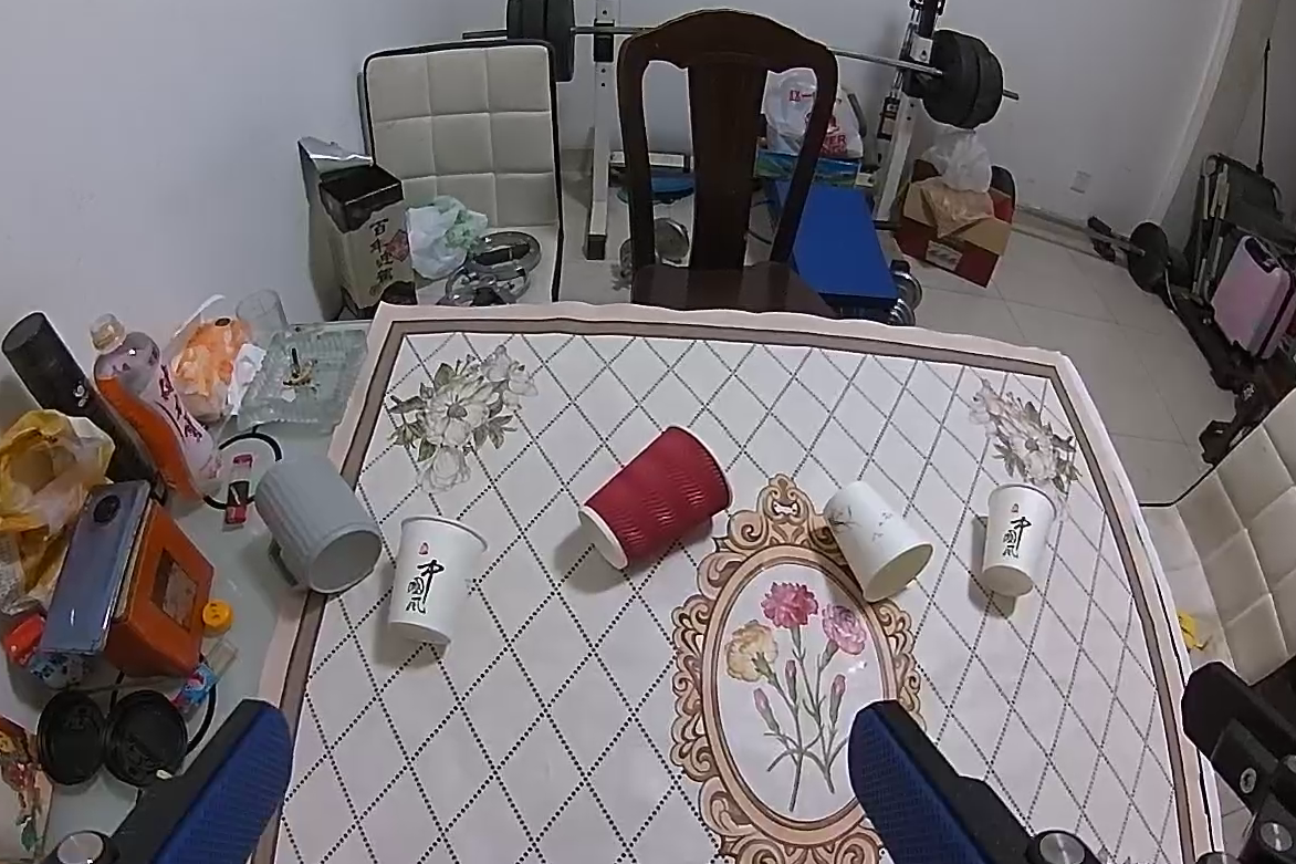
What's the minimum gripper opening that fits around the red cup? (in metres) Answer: around 0.084m
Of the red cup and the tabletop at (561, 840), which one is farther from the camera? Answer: the red cup
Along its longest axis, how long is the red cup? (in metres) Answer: around 0.120m
